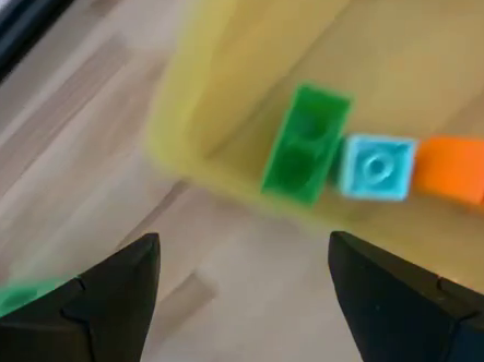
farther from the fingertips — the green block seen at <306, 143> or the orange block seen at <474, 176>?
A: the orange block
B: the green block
A: the orange block
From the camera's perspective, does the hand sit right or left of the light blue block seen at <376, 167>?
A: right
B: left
B: left
